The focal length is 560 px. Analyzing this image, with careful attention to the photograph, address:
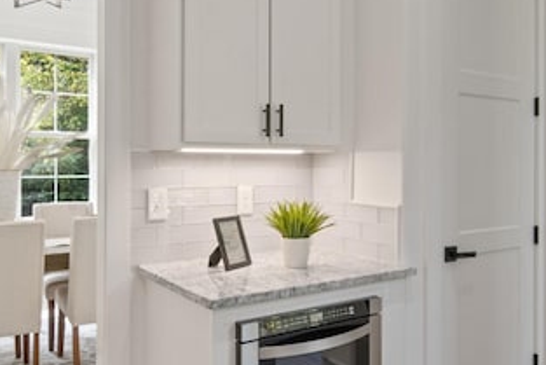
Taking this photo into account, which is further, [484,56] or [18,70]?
[18,70]

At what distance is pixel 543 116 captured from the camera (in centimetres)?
276

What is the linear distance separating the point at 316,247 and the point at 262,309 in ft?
2.72

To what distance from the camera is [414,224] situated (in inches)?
89.0

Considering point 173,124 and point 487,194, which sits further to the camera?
point 487,194

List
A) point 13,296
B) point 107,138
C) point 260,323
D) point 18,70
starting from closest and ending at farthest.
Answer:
1. point 260,323
2. point 107,138
3. point 13,296
4. point 18,70

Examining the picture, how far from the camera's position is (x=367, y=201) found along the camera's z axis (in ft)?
7.83

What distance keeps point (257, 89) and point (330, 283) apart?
2.62 feet

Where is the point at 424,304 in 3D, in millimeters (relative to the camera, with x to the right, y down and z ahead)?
(640, 514, 2298)

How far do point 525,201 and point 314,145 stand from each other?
3.85 feet

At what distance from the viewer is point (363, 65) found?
2.43 metres

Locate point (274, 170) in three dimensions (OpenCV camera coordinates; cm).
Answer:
(1, -5, 260)

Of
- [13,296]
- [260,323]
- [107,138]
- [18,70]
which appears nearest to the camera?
[260,323]

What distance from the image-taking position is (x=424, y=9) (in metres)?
2.30

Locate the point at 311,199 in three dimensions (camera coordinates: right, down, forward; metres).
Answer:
(0.19, 0.09, 2.68)

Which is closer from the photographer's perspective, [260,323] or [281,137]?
[260,323]

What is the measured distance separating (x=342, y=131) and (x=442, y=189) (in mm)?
499

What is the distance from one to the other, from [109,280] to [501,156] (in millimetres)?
1856

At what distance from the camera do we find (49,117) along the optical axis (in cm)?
558

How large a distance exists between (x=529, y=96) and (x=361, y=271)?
53.2 inches

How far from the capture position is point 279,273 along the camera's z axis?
2117 mm

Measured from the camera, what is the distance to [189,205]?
237 cm

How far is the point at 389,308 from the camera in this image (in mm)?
2166
